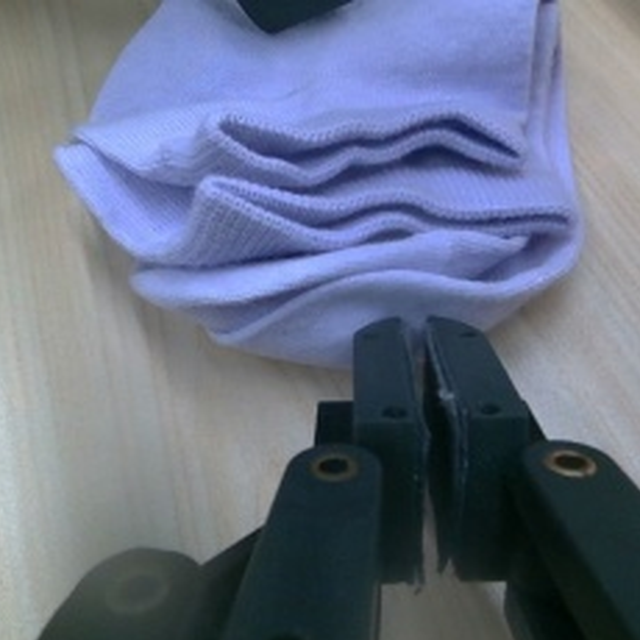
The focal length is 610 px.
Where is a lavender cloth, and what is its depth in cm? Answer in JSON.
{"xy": [318, 168], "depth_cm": 9.5}
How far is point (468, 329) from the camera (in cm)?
9.1
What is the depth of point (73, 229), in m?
0.138
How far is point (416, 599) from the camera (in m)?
0.098
